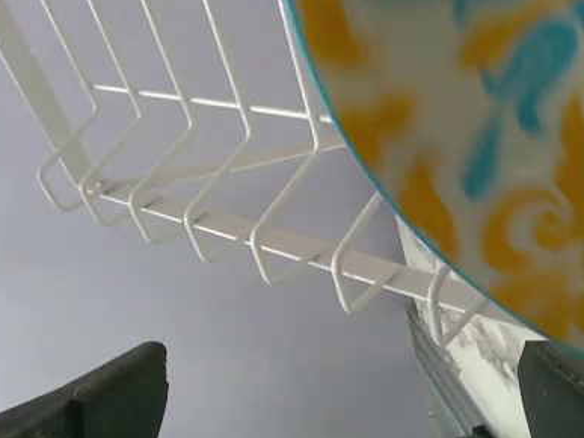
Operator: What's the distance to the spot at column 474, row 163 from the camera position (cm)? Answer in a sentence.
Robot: The camera sees the spot at column 474, row 163 at a depth of 9.4 cm.
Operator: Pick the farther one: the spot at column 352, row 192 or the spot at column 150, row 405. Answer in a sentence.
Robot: Seen from the camera, of the spot at column 352, row 192 and the spot at column 150, row 405 the further one is the spot at column 352, row 192.
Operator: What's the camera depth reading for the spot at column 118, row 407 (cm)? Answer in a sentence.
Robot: The distance from the camera to the spot at column 118, row 407 comes out to 12.0 cm.
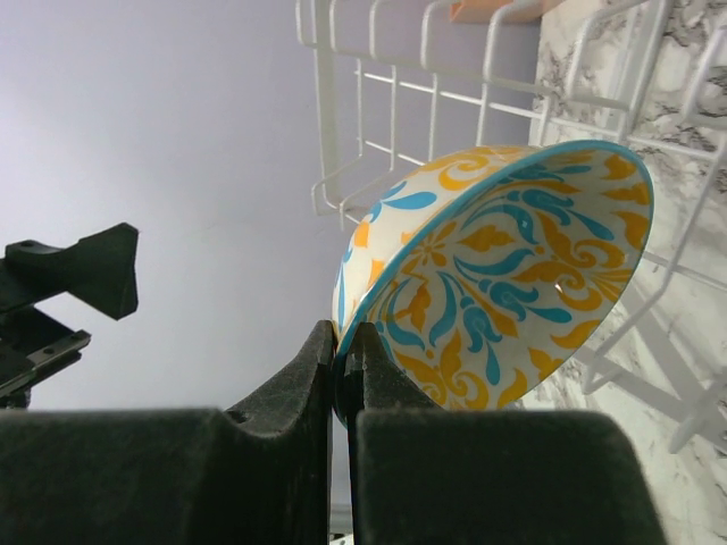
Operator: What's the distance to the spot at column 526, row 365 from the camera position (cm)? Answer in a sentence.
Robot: The camera sees the spot at column 526, row 365 at a depth of 18.8 cm.
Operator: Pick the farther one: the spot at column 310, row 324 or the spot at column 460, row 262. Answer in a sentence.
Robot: Seen from the camera, of the spot at column 310, row 324 and the spot at column 460, row 262 the further one is the spot at column 310, row 324.
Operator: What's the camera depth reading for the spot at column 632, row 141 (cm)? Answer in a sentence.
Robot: The distance from the camera to the spot at column 632, row 141 comes out to 28.0 cm.
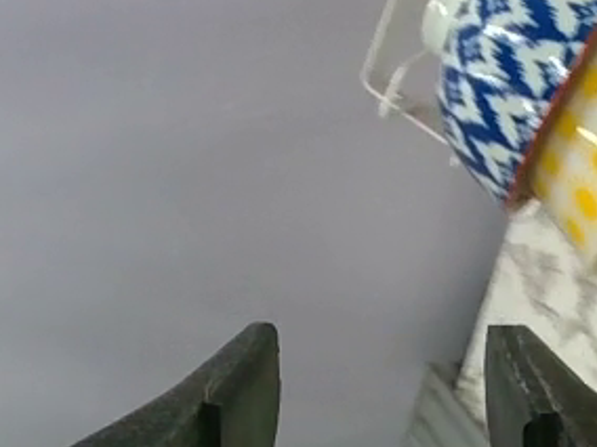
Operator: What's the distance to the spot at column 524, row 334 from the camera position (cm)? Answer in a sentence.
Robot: The camera sees the spot at column 524, row 334 at a depth of 13.1 cm.
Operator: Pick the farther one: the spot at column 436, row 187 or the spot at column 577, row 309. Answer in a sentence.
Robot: Seen from the camera, of the spot at column 436, row 187 and the spot at column 577, row 309 the further one is the spot at column 436, row 187.
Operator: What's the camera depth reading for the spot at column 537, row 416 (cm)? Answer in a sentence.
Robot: The distance from the camera to the spot at column 537, row 416 comes out to 9.5 cm.
